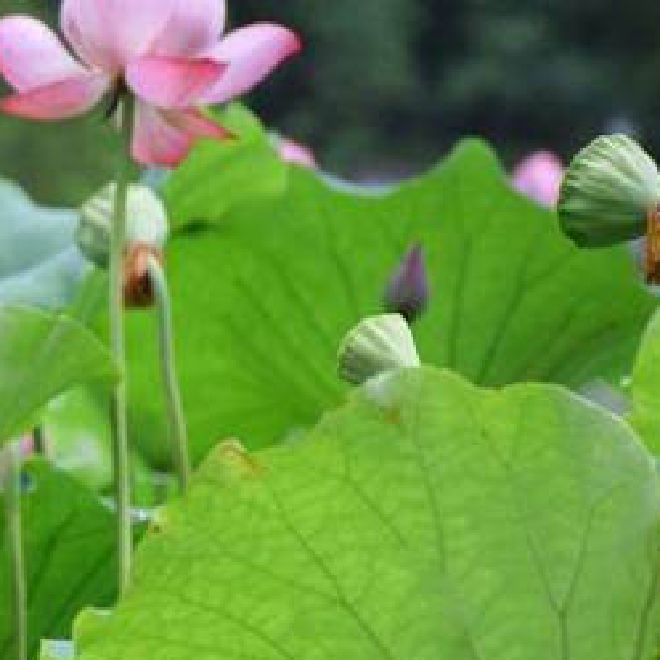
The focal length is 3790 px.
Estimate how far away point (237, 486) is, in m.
1.708
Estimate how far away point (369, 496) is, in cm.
171.8
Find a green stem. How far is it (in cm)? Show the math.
Position in the image: (117, 351)
Endpoints: (123, 96), (123, 595)
Span in pixels = 595 - 96 = 499 px
Actual span: about 27.7 cm
Distance = focal length * actual span / span in pixels = 3790 * 27.7 / 499 = 210.4 cm
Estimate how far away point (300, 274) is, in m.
2.696
